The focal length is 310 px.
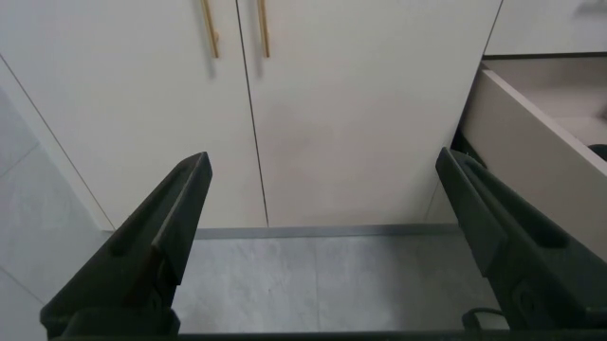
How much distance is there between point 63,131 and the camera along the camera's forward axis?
58.3 cm

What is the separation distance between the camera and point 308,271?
0.825 meters

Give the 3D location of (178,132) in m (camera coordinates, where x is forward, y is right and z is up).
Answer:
(0.599, -0.244, 0.083)

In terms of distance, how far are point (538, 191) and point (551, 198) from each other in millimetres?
25

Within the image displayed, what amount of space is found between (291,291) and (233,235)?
24.3 cm

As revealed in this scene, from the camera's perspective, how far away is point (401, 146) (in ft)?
2.118

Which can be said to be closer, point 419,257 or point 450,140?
point 450,140

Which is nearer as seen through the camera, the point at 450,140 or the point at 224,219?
the point at 450,140

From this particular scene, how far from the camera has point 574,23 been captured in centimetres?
49.5

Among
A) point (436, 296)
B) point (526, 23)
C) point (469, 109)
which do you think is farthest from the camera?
point (436, 296)

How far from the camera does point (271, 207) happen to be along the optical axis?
0.761 metres

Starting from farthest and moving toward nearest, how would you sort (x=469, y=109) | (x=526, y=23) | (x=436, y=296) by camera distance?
(x=436, y=296) → (x=469, y=109) → (x=526, y=23)

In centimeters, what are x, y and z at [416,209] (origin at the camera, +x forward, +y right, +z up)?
(78.1, 29.1, -9.1)

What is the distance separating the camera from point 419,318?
724 mm

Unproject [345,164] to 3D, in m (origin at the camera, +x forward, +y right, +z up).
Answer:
(0.672, 0.093, 0.022)

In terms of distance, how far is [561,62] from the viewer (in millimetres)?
547

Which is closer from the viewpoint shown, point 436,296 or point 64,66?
point 64,66

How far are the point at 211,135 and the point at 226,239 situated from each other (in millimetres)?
408

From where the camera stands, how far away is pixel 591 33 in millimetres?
508

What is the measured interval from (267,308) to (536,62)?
76.4 centimetres

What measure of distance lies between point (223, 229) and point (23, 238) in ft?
1.438

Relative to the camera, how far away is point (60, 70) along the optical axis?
507 mm

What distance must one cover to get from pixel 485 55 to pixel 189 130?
56.1 cm
